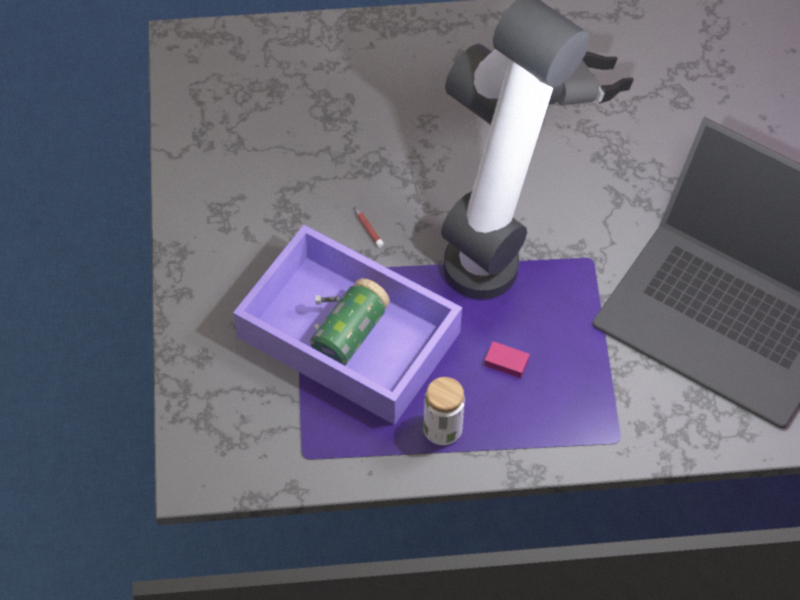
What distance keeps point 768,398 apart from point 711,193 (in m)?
0.35

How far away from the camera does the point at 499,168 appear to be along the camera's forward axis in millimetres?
2507

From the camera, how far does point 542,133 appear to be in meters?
2.90

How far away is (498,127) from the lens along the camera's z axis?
2.46 meters

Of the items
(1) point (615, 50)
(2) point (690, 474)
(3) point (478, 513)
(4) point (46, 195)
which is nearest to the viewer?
(2) point (690, 474)

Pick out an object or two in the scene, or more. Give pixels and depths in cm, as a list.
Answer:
- jar [444,411]: 247.4 cm
- block [506,360]: 262.7 cm

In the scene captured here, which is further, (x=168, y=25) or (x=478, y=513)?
(x=478, y=513)

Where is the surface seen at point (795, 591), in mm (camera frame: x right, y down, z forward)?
(580, 427, 2425)

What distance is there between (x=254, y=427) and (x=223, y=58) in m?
0.76

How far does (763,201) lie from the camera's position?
2.67 metres

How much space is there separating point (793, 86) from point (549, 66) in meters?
0.82

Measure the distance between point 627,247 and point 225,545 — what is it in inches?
41.95

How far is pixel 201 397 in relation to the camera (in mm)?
2610

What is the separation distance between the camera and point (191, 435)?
2573mm

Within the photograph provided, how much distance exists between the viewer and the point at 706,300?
106.29 inches

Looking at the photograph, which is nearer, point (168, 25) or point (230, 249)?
point (230, 249)

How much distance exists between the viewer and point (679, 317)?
2.68m

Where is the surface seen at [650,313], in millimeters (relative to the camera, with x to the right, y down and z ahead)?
(407, 22, 2685)
